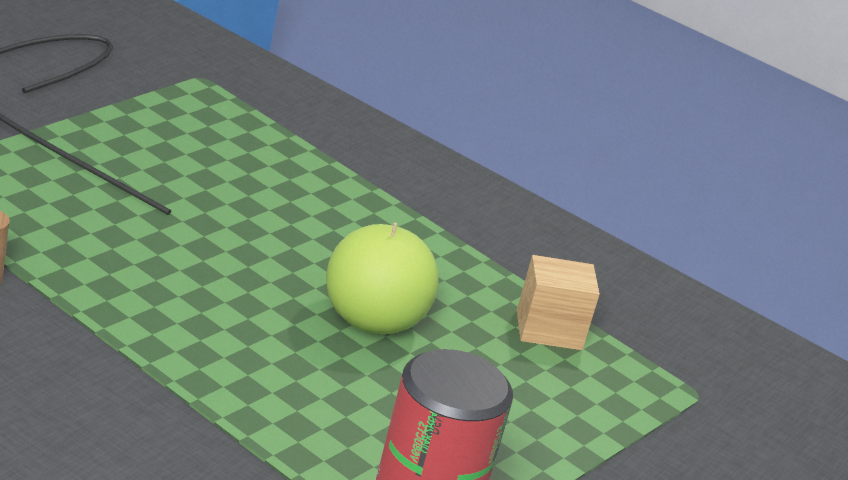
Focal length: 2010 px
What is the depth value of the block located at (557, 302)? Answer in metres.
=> 1.42 meters
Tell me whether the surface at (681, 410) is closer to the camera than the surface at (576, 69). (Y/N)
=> Y
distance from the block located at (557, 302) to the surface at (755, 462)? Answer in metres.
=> 0.18 meters
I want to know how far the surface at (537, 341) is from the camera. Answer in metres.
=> 1.43 meters
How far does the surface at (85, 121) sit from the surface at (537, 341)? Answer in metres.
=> 0.40 meters
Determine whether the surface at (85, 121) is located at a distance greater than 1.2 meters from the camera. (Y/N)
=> Y
